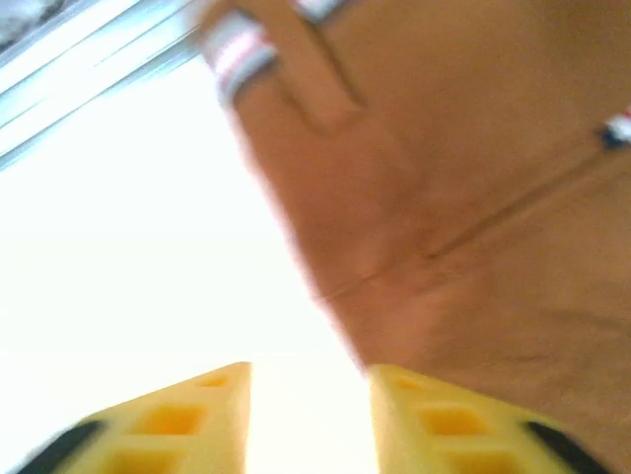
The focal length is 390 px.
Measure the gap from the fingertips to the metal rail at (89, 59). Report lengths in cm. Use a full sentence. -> Measured at the fingertips, my distance to the metal rail at (89, 59) is 15.1 cm.
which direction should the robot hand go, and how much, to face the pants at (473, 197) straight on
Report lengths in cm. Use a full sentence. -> Aligning the claw with the pants at (473, 197) in the gripper's own frame takes 5.8 cm to the right and 2.5 cm up.
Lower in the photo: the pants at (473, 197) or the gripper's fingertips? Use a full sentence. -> The gripper's fingertips are lower in the photo.
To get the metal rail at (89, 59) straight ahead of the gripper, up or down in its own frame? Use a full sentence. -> To aim directly at the metal rail at (89, 59), the end effector must shift, in its own frame, up.
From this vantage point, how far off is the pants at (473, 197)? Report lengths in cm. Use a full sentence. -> The z-distance from the camera to the pants at (473, 197) is 13.9 cm.
